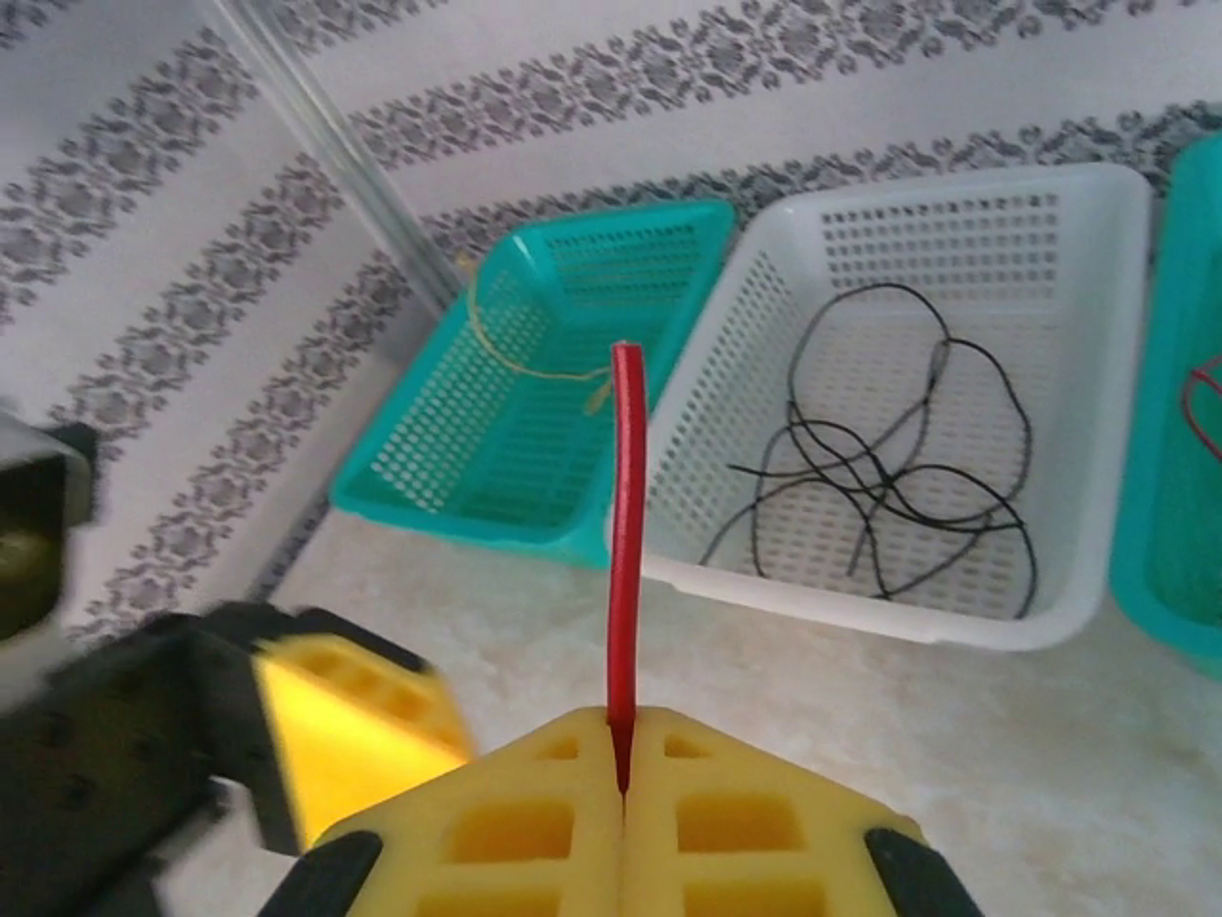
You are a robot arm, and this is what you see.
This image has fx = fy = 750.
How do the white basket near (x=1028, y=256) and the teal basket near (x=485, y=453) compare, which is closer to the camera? the white basket
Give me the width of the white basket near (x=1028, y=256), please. 266 mm
